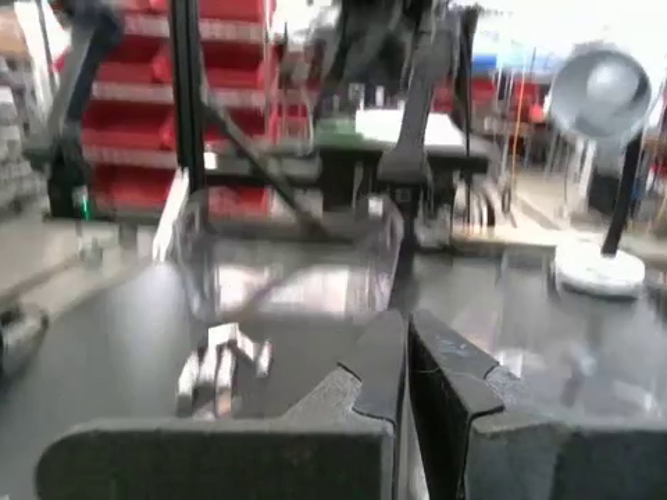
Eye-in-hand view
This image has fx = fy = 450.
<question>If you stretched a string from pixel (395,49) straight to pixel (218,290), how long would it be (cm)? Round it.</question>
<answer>35 cm</answer>
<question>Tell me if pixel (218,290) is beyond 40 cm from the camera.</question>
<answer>yes</answer>
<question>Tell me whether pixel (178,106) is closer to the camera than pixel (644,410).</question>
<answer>no</answer>
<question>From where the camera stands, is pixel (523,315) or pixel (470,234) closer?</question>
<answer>pixel (523,315)</answer>
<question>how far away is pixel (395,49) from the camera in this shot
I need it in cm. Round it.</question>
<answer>42 cm</answer>
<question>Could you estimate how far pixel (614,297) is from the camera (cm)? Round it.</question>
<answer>60 cm</answer>
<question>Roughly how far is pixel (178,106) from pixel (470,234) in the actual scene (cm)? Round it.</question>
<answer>57 cm</answer>
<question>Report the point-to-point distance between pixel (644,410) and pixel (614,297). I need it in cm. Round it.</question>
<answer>28 cm</answer>
